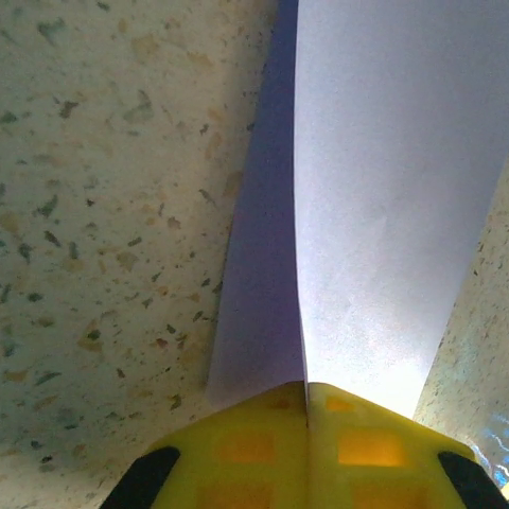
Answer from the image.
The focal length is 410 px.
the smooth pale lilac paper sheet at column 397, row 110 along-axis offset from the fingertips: 0.04 m
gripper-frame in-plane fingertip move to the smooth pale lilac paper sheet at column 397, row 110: 0.02 m right; 0.06 m up
